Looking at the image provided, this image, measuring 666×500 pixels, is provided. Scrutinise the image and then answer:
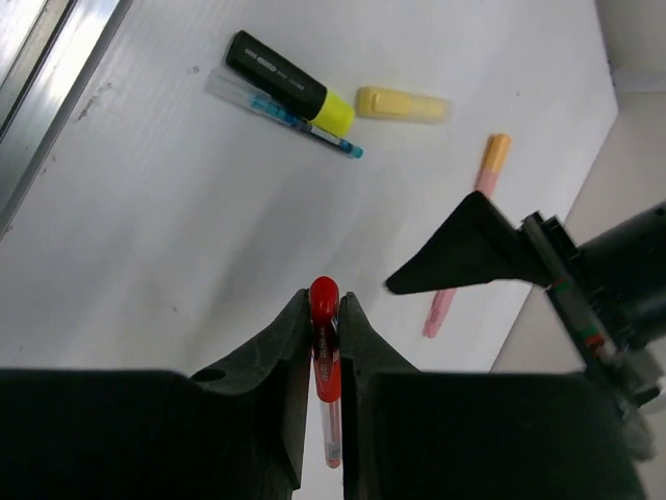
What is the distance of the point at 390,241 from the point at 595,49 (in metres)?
0.457

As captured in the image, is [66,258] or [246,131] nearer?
[66,258]

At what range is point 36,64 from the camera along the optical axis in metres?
0.203

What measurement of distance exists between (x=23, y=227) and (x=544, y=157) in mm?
609

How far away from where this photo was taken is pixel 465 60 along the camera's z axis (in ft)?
1.347

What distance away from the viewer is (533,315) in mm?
696

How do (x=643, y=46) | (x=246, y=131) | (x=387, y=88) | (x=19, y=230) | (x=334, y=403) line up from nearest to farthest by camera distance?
(x=334, y=403) → (x=19, y=230) → (x=246, y=131) → (x=387, y=88) → (x=643, y=46)

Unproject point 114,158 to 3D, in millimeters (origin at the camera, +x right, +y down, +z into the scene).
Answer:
(-133, -52, 237)

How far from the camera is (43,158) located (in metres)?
0.216

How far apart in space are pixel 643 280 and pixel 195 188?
0.844 ft

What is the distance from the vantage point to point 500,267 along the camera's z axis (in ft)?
0.818

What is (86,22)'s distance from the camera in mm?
210

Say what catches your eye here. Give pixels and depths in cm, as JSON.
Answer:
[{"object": "yellow marker", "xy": [404, 104], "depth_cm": 35.7}, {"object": "blue pen", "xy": [278, 111], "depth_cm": 28.8}, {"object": "yellow-black highlighter", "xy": [287, 83], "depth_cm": 27.7}, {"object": "orange-pink pen", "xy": [493, 154], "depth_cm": 48.0}, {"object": "red pen", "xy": [327, 359], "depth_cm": 13.9}]

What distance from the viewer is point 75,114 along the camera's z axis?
0.218m

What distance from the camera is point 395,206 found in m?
0.412

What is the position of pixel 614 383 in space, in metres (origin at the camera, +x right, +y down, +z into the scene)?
(0.114, 0.057, 0.169)

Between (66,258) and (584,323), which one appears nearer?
(584,323)

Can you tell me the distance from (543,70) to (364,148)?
312 mm
